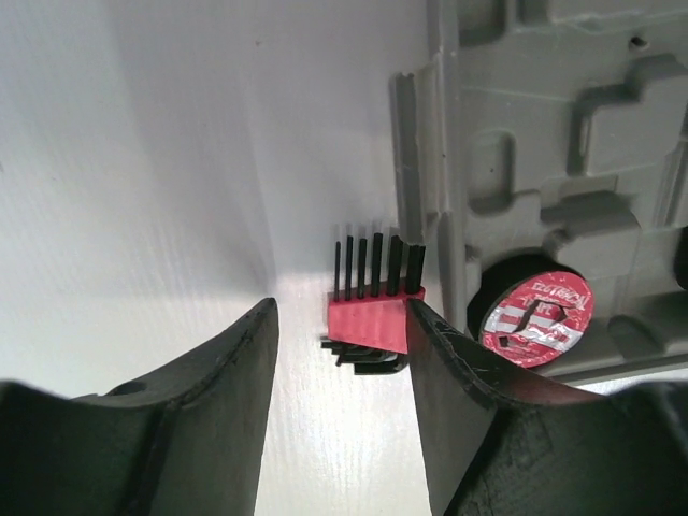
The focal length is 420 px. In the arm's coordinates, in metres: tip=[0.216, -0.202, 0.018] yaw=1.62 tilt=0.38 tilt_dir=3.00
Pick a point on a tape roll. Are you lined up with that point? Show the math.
Tape roll: pixel (531, 306)
Going straight down, the gripper lands at: (340, 307)
Error right in the picture ≈ 0.062 m
Error up in the picture ≈ 0.007 m
Picture right, in the arm's axes = (cos(yaw), sin(yaw)) = (cos(1.62), sin(1.62)) = (-0.049, 0.999)
Picture up, in the arm's axes = (-sin(yaw), cos(yaw)) = (-0.999, -0.049)
Move = error right × picture right + error up × picture up = 0.062 × (-0.049, 0.999) + 0.007 × (-0.999, -0.049) = (-0.010, 0.062) m
Goal = tip + move = (0.216, -0.202) + (-0.010, 0.062) = (0.206, -0.140) m
Length of the move = √((-0.010)² + 0.062²) = 0.063 m
Lined up (within 0.02 m)? 0.063 ≥ 0.02, so no
